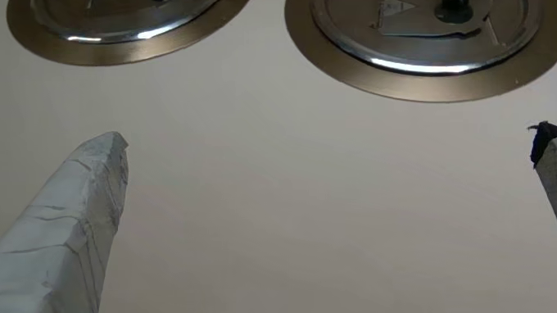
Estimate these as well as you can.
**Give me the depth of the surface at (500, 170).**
417mm

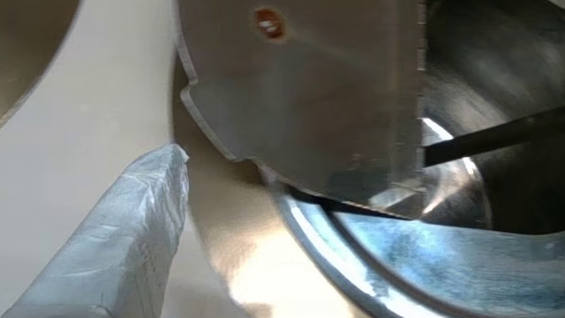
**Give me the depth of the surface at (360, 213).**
231mm

